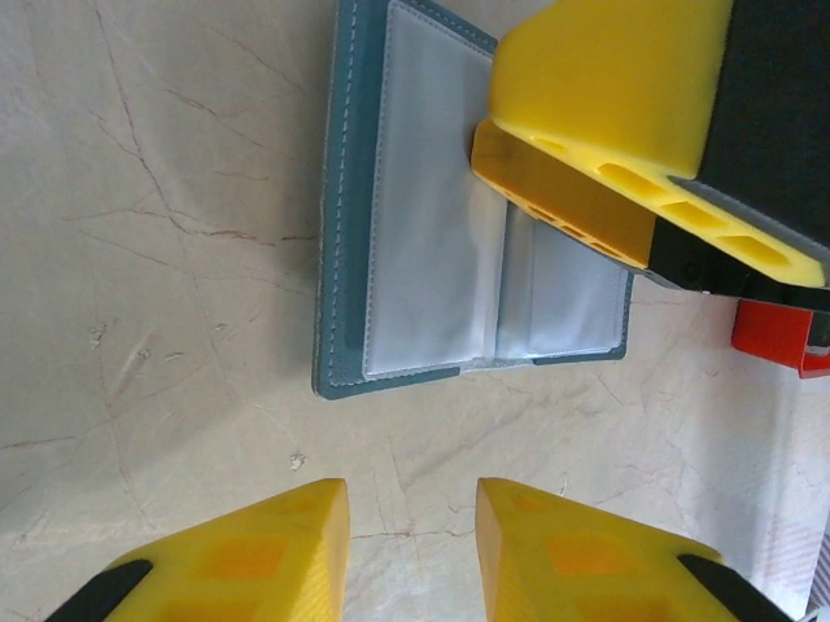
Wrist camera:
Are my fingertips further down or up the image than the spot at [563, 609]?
In the image, the fingertips appear further up.

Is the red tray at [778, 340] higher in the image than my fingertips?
Yes.

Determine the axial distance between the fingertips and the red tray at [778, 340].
The approach depth from the fingertips to the red tray at [778, 340] is about 19.4 cm.

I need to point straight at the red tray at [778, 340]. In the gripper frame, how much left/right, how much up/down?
In the tool frame, pointing the fingers straight at the red tray at [778, 340] calls for a shift of 22.1 cm right and 7.4 cm down.

